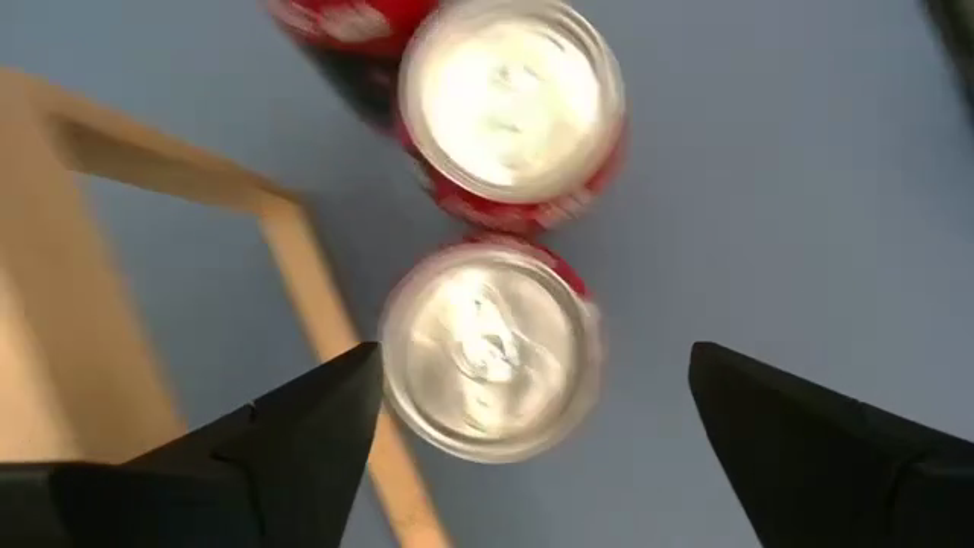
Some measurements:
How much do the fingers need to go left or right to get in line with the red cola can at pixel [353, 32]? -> Left: 5.1 cm
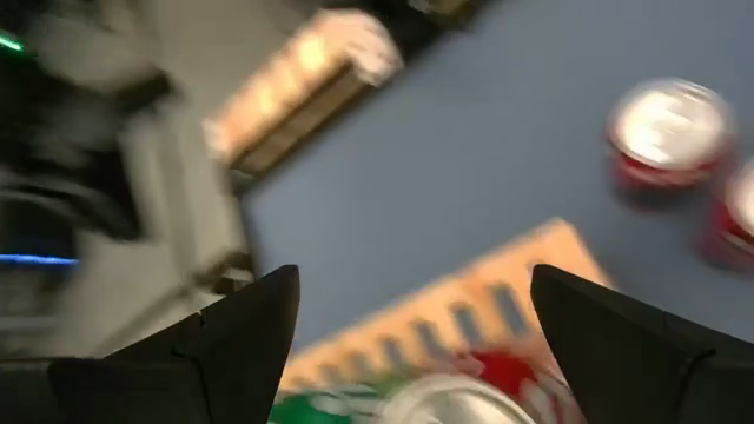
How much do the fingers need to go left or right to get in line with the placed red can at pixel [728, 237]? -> Right: 19.6 cm
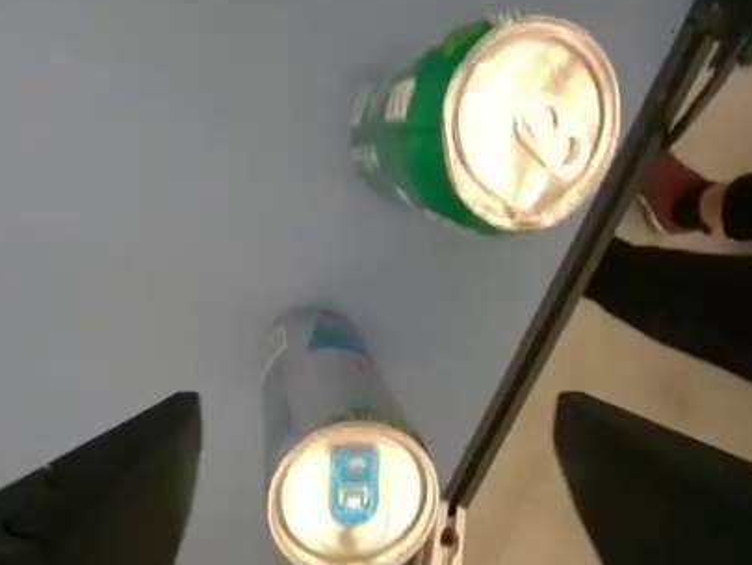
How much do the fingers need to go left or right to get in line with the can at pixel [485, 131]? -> Right: 3.4 cm
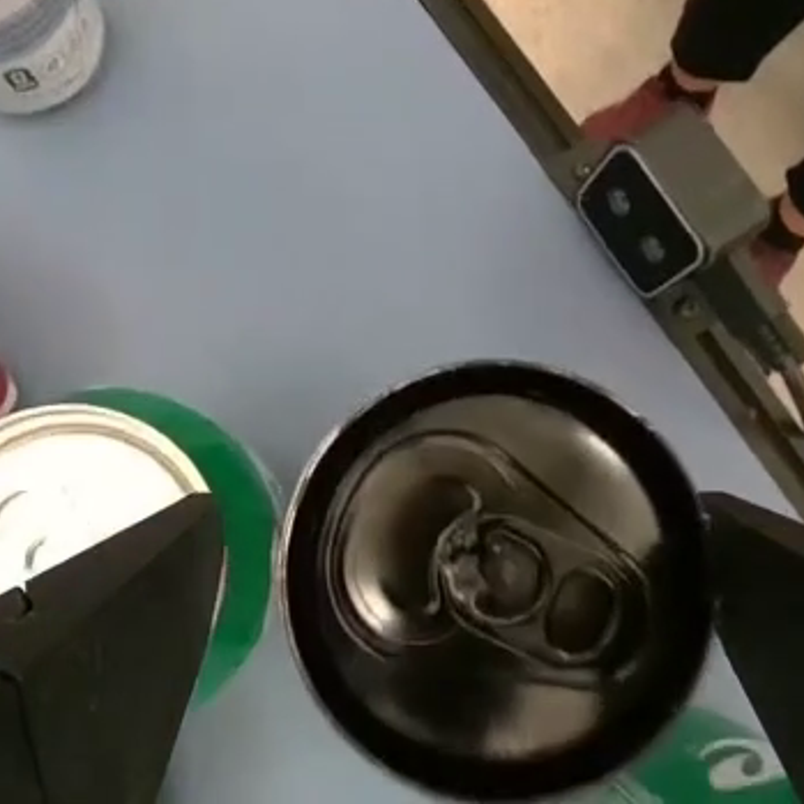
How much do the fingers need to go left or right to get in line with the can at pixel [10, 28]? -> Left: 12.4 cm
